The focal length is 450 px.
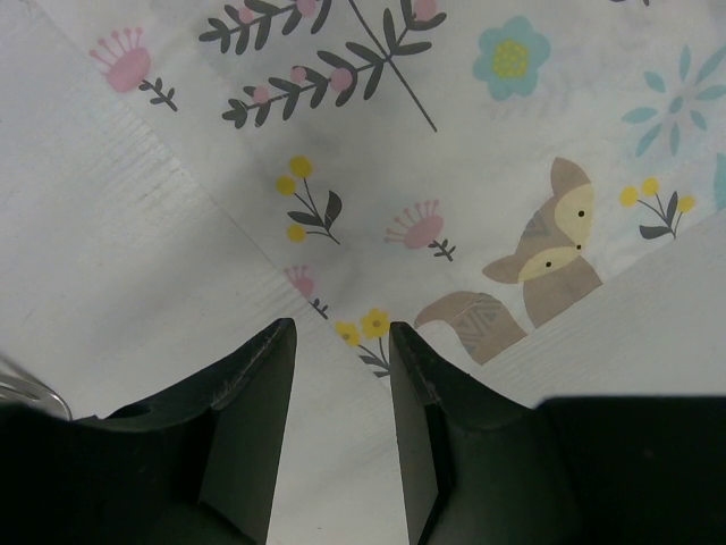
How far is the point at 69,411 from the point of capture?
0.643 ft

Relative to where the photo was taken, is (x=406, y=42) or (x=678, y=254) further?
(x=678, y=254)

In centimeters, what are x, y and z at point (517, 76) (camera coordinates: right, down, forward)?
(5.7, -7.2, 15.5)

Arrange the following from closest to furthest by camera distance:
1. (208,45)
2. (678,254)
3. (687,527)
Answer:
1. (687,527)
2. (208,45)
3. (678,254)

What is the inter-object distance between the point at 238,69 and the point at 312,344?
0.363 feet

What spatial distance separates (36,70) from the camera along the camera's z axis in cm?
14.1

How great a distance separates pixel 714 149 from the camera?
173 mm

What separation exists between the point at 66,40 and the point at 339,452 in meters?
0.201

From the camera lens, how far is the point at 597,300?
198 millimetres

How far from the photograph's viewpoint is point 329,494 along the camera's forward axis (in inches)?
9.23

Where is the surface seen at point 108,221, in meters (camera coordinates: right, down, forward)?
(-0.093, -0.021, 0.163)

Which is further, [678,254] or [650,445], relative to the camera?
[678,254]

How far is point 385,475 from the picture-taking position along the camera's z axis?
232 mm

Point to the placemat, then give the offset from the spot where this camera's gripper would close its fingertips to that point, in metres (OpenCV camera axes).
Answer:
(455, 170), offset (0.042, -0.058, 0.018)

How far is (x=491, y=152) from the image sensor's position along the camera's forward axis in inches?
6.53

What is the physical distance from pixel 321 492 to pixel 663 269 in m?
0.197

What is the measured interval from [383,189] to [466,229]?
0.038m

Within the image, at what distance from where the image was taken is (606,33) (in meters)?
0.152
